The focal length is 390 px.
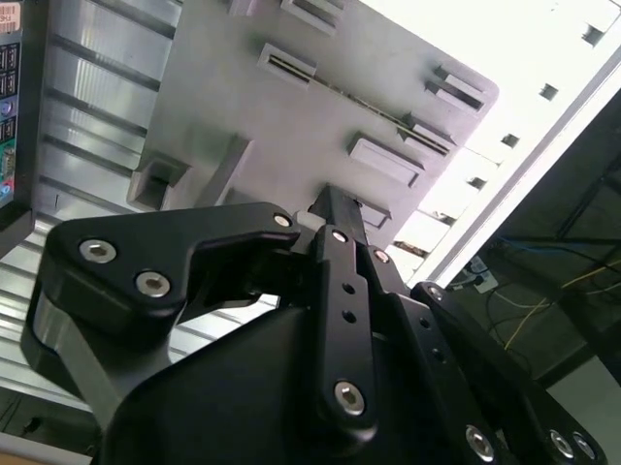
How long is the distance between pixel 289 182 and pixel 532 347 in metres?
1.669

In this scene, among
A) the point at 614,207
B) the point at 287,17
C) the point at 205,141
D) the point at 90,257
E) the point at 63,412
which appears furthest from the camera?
the point at 63,412

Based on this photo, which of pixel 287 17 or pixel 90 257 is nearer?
pixel 90 257

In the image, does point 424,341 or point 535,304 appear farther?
point 535,304

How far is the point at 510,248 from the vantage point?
125.9 centimetres

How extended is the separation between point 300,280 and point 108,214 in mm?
286

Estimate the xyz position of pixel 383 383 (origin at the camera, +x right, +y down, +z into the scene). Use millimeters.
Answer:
(16, 33, 82)

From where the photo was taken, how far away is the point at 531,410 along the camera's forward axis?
87 millimetres

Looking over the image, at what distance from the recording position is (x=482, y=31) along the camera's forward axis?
0.253m

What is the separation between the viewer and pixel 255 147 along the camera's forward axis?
0.295 m

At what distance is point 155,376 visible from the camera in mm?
62

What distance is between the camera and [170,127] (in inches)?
11.44

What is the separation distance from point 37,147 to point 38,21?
3.60 inches

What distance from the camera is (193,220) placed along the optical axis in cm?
9.7

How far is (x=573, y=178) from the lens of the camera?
1.123m

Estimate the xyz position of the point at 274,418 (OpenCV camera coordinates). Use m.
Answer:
(-0.006, 0.031, 0.064)

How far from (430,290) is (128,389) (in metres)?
0.093

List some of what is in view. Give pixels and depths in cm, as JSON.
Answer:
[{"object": "tray", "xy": [243, 107], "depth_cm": 27.9}]
